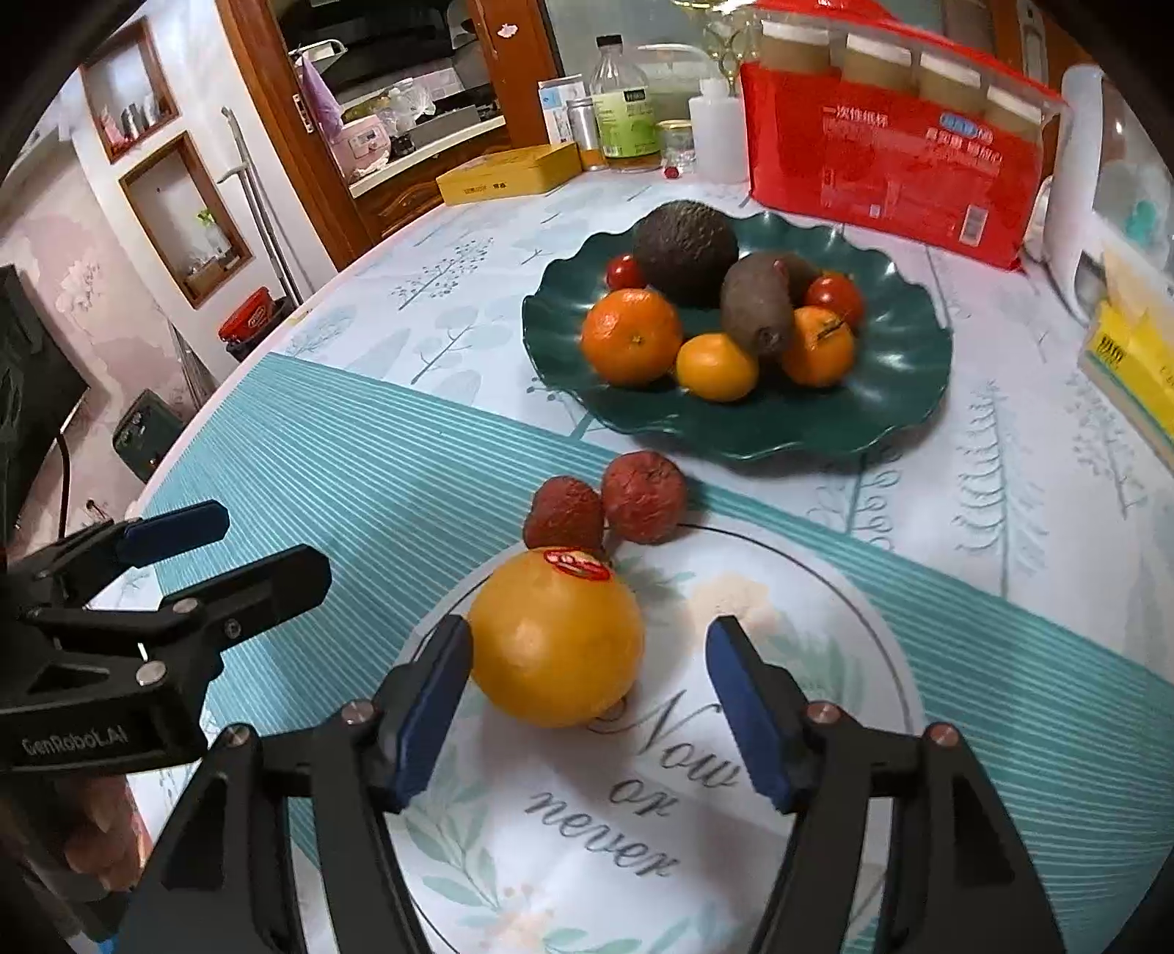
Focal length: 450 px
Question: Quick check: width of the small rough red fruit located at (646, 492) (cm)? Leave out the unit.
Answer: 3.0

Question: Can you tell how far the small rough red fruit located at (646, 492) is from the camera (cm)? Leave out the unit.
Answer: 15.3

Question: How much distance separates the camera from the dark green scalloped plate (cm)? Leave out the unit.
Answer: 17.4

